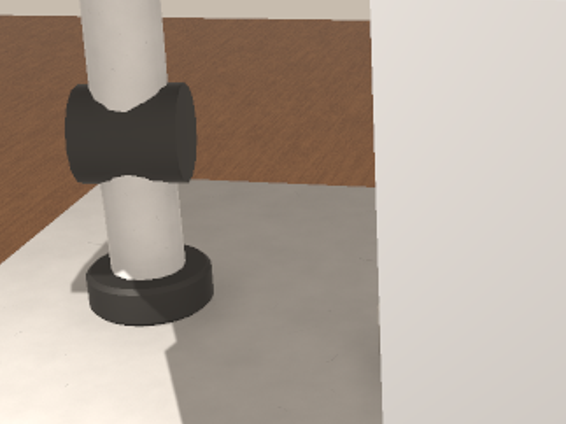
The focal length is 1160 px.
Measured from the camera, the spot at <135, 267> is 100.6cm away.
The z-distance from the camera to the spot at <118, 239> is 100.3cm.
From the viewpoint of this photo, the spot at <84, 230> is 122.1cm away.
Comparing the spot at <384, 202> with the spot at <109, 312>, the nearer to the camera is the spot at <384, 202>.
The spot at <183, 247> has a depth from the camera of 103.3cm.
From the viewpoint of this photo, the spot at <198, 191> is 131.0cm away.
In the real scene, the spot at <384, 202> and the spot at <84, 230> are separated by 94.5cm, point to point.
